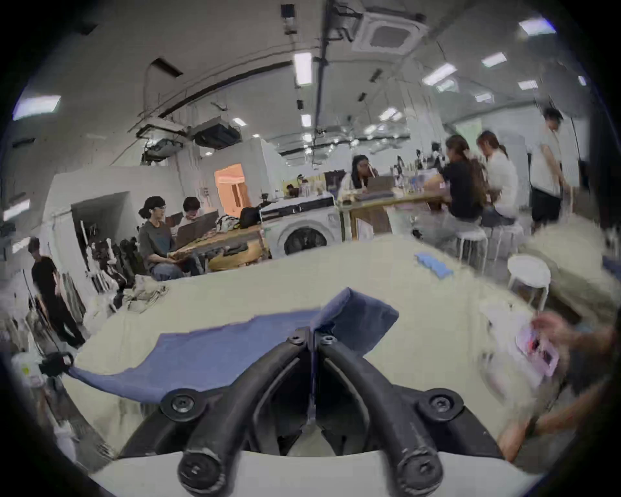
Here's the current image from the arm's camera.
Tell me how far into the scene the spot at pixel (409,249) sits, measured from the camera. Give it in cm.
79.7 cm
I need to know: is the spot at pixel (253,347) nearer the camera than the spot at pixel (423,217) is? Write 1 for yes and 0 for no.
1
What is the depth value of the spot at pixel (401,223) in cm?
319.2 cm
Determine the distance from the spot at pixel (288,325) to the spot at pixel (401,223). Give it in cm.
331.5 cm
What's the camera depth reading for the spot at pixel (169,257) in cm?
137.1 cm
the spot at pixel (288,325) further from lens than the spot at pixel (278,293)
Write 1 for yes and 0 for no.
0
